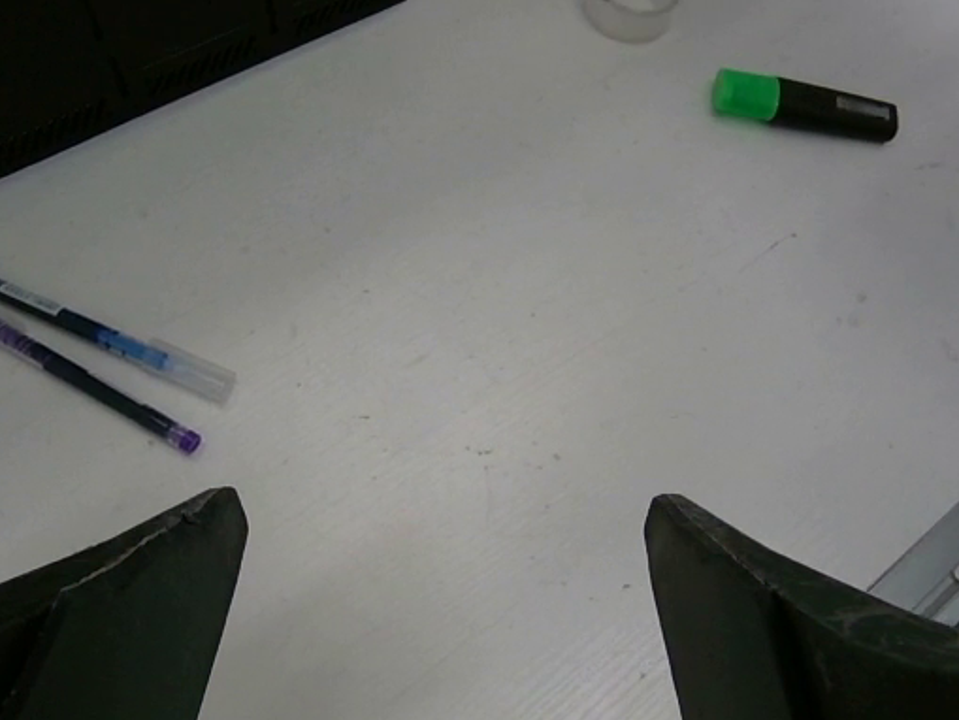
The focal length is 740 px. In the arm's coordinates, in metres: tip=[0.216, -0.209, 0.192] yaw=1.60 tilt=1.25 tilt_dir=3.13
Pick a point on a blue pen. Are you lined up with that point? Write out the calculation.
Blue pen: pixel (87, 332)
Where the gripper would land if lowered vertically: (404, 611)
Gap right in the image ≈ -0.147 m
Gap up in the image ≈ 0.118 m
Image right, in the arm's axes = (cos(yaw), sin(yaw)) = (cos(1.60), sin(1.60)) = (-0.029, 1.000)
Image up, in the arm's axes = (-sin(yaw), cos(yaw)) = (-1.000, -0.029)
Move = gap right * image right + gap up * image up = -0.147 * (-0.029, 1.000) + 0.118 * (-1.000, -0.029) = (-0.114, -0.150) m
Goal = tip + move = (0.216, -0.209) + (-0.114, -0.150) = (0.102, -0.359) m
Length of the move = sqrt((-0.114)^2 + (-0.150)^2) = 0.188 m
Lined up (within 0.02 m)? 0.188 >= 0.02, so no
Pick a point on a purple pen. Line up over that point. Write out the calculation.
Purple pen: pixel (78, 379)
Where the gripper would land if lowered vertically: (404, 611)
Gap right in the image ≈ -0.147 m
Gap up in the image ≈ 0.095 m
Image right, in the arm's axes = (cos(yaw), sin(yaw)) = (cos(1.60), sin(1.60)) = (-0.029, 1.000)
Image up, in the arm's axes = (-sin(yaw), cos(yaw)) = (-1.000, -0.029)
Move = gap right * image right + gap up * image up = -0.147 * (-0.029, 1.000) + 0.095 * (-1.000, -0.029) = (-0.091, -0.150) m
Goal = tip + move = (0.216, -0.209) + (-0.091, -0.150) = (0.125, -0.359) m
Length of the move = sqrt((-0.091)^2 + (-0.150)^2) = 0.175 m
Lined up already (within 0.02 m)? 0.175 >= 0.02, so no
